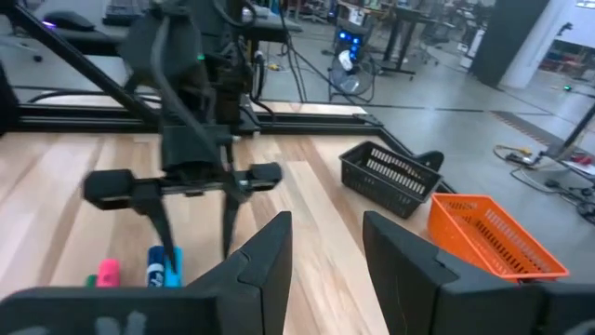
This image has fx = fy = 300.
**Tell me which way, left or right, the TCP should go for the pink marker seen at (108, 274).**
left

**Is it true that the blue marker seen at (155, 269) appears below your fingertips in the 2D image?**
yes

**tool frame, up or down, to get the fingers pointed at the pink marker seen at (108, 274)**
down

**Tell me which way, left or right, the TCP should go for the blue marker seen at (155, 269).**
left

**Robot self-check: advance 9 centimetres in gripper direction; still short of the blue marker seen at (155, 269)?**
yes

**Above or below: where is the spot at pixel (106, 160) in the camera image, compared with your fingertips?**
above

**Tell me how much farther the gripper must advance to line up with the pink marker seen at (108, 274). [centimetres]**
14.9 centimetres

